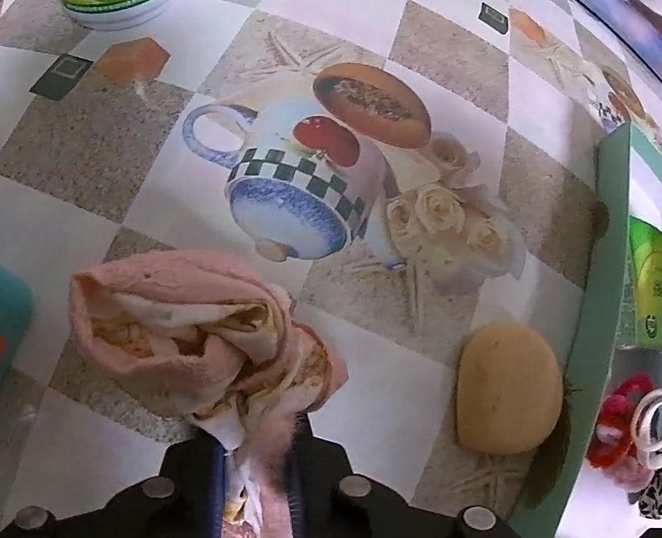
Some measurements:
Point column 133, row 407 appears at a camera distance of 11.4 cm.
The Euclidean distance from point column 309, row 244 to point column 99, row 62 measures 12.0 cm.
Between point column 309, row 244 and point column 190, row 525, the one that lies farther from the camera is point column 309, row 244.
